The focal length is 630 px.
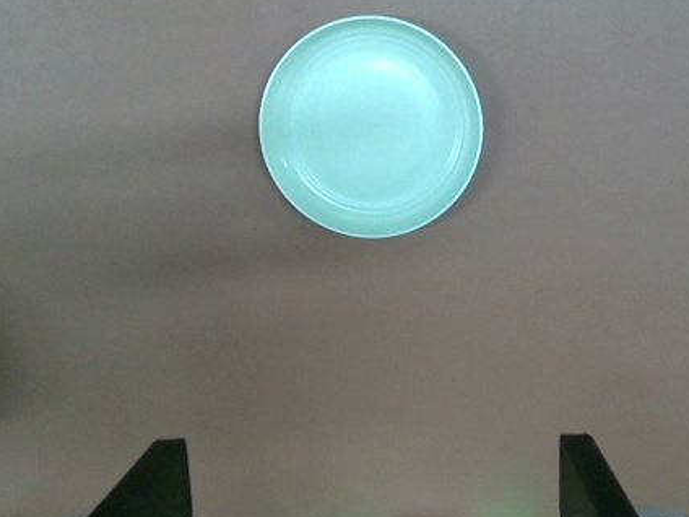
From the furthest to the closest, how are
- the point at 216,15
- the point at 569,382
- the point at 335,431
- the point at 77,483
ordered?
1. the point at 77,483
2. the point at 335,431
3. the point at 569,382
4. the point at 216,15

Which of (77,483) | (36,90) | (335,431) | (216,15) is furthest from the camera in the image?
(77,483)

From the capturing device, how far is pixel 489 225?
1.945ft

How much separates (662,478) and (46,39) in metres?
0.768

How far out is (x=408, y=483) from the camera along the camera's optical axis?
70.8 cm

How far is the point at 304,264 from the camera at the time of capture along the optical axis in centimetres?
62.5

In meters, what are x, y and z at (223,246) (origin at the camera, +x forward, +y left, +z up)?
(0.626, 0.115, 0.013)

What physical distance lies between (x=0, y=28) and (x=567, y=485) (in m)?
0.616

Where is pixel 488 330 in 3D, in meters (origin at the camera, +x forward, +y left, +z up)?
(0.633, -0.147, -0.074)

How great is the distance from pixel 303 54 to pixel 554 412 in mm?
447

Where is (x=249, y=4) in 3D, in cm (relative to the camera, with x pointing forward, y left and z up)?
(54.3, 8.2, 22.2)

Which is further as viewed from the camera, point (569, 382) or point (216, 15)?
point (569, 382)

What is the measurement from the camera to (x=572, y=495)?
12.5 cm

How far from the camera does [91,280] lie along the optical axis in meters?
0.652

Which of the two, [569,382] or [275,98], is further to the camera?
[569,382]

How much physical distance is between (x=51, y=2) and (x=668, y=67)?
0.549m

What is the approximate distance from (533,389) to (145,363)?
40.5cm

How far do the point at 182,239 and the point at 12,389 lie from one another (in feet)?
0.840

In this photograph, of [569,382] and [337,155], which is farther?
[569,382]

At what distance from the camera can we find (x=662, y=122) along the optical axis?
542mm

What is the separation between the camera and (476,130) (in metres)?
0.542

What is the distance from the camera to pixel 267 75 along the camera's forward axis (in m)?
0.563

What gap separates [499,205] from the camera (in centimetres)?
58.5
